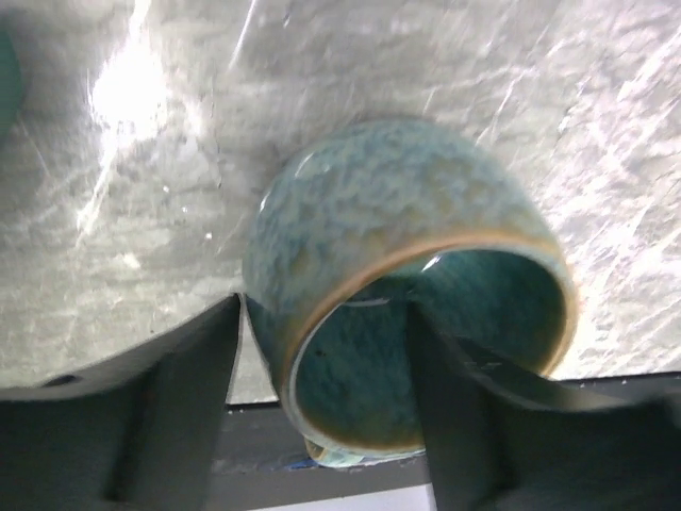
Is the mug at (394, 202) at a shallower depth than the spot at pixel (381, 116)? Yes.
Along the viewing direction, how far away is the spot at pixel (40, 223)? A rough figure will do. Roughly 0.16 meters.
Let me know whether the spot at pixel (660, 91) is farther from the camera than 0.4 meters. No.
